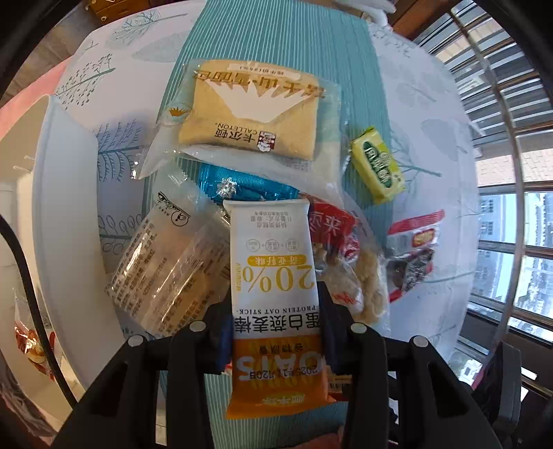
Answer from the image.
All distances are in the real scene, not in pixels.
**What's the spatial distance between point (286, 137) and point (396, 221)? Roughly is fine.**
14 centimetres

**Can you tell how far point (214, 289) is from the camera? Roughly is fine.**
13 centimetres

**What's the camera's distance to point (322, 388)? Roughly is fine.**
8 centimetres

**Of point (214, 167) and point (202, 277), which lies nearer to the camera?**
point (202, 277)

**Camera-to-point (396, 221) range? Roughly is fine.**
19 centimetres

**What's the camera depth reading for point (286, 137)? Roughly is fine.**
13 centimetres

